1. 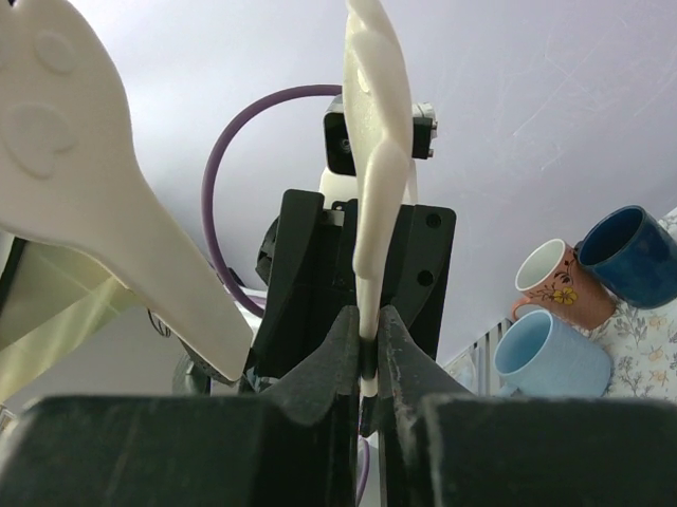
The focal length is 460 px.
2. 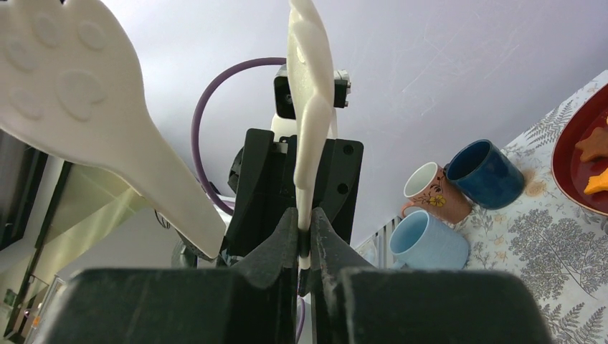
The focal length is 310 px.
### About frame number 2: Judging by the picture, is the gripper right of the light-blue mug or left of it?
Left

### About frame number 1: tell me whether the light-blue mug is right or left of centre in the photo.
Right

